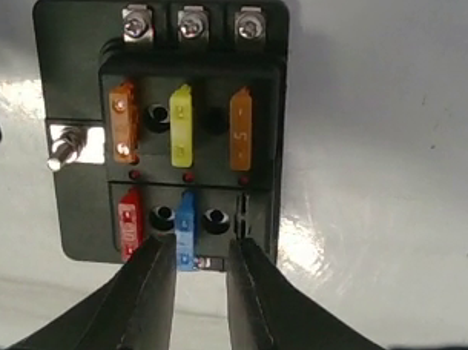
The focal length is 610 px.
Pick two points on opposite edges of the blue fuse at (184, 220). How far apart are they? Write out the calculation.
True size ≈ 2.3 cm
Opposite edges: (184, 192), (186, 270)
Apparent size = √((186 - 184)² + (270 - 192)²) = 78 px
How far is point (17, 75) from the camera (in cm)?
17.9
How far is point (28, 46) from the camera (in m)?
0.175
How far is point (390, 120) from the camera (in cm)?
16.9
